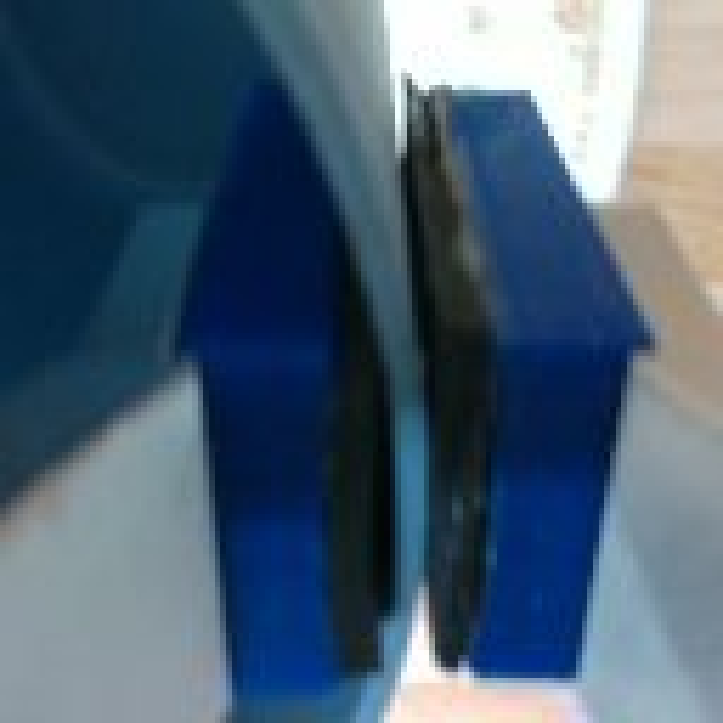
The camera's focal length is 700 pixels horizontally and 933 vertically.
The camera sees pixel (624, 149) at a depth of 19 centimetres.
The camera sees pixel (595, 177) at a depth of 19 centimetres.
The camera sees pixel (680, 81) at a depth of 18 centimetres.
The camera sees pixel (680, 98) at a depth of 19 centimetres.
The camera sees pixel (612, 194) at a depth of 20 centimetres.
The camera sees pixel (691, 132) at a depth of 19 centimetres.
